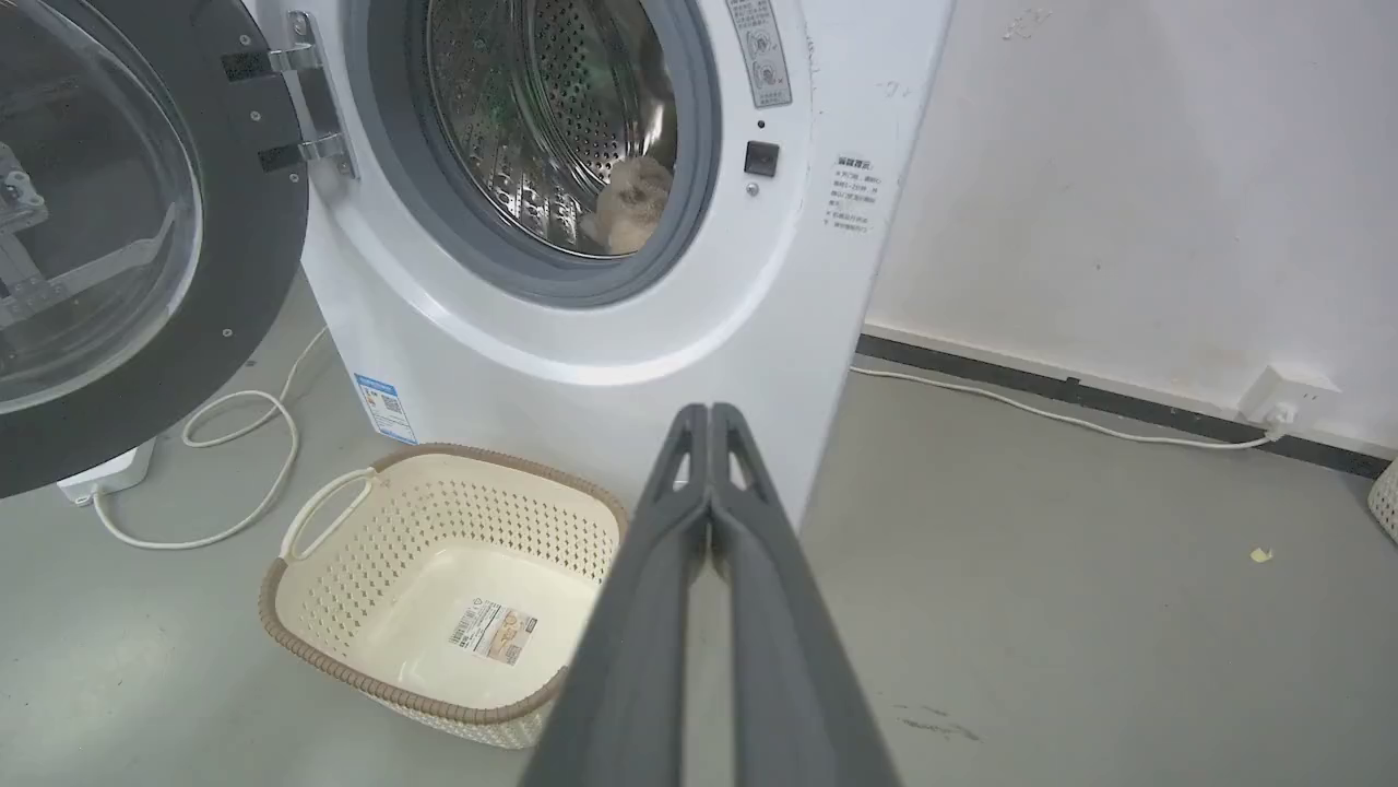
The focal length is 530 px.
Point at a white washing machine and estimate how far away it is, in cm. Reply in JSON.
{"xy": [560, 298], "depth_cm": 51.1}
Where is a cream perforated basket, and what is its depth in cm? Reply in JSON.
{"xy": [429, 602], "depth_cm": 59.7}
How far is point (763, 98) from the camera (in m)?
0.349
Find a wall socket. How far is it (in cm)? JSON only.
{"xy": [1293, 389], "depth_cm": 76.2}
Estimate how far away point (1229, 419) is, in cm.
83.2
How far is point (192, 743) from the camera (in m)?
0.478
